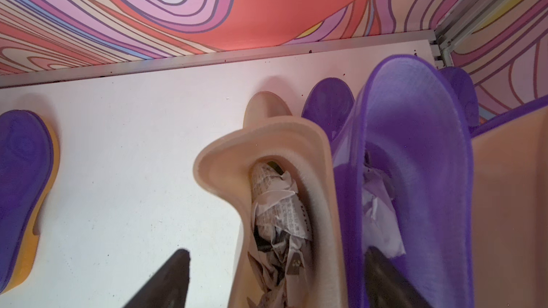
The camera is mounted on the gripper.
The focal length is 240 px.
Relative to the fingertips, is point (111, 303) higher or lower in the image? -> Lower
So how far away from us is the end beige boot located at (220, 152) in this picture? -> Approximately 11.9 centimetres
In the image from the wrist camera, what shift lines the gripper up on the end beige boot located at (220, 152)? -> Left: 2.9 centimetres, then up: 2.2 centimetres
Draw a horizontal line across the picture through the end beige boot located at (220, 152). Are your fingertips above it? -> No
